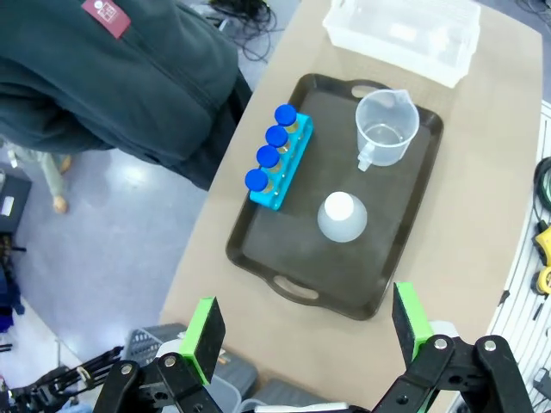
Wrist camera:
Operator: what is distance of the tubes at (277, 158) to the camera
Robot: Looks like 466 mm.
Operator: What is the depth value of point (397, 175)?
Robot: The depth is 525 mm.
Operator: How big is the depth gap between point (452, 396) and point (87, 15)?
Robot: The gap is 107 mm.
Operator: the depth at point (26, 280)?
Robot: Roughly 1939 mm from the viewpoint.
